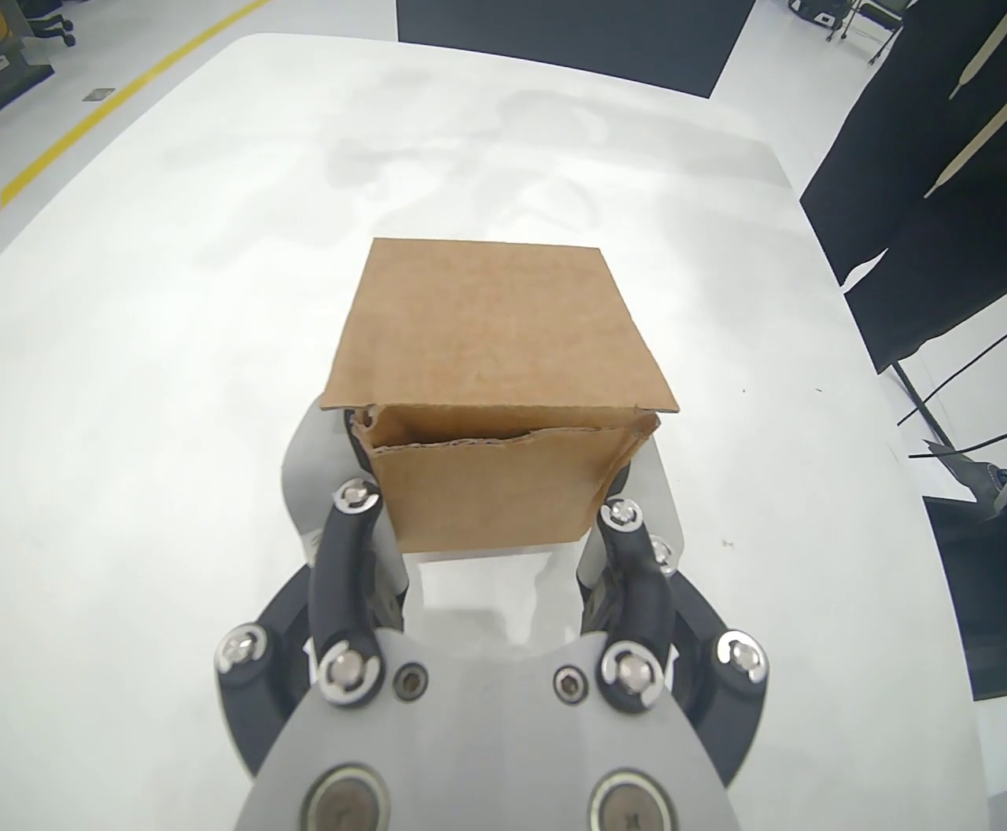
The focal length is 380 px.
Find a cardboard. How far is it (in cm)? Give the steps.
Position in the image: (501, 376)
Opposite edges: (322, 395), (672, 395)
Apparent span = 672 − 322 = 350 px
Actual span ≈ 8.5 cm
Distance from the camera = focal length × actual span ÷ apparent span = 380 × 8.5 ÷ 350 = 9.2 cm
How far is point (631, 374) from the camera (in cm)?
9.9
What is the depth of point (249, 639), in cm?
7.1
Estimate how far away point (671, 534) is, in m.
0.091
